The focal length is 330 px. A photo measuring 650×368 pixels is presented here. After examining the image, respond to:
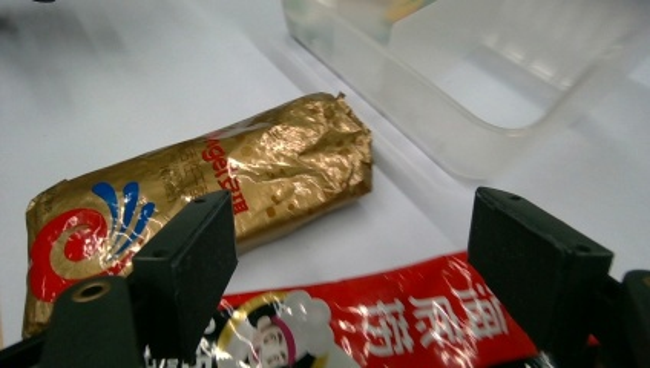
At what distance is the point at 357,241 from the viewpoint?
179 mm

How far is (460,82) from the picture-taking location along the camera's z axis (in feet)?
0.83

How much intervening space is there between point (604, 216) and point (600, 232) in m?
0.01

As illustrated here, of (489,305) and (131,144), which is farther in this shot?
(131,144)

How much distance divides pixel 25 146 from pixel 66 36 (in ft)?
0.43

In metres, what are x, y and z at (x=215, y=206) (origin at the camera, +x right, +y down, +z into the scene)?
(-0.027, 0.006, 0.084)

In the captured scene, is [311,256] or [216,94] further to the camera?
[216,94]

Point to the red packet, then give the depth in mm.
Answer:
[414, 322], 123 mm

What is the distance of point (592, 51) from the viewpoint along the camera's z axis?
0.717 feet

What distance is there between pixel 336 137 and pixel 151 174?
99 millimetres

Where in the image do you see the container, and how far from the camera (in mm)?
(476,92), 246 mm

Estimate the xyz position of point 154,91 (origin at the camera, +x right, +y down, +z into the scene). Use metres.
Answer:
(-0.129, -0.070, 0.250)

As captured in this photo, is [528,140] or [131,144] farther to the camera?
[131,144]

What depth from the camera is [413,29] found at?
257 mm

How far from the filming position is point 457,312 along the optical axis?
0.13m

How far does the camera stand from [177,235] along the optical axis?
0.07 meters

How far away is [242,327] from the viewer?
12.2 cm

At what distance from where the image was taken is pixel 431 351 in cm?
11.9

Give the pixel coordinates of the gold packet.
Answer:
(215, 190)

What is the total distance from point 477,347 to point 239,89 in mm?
219
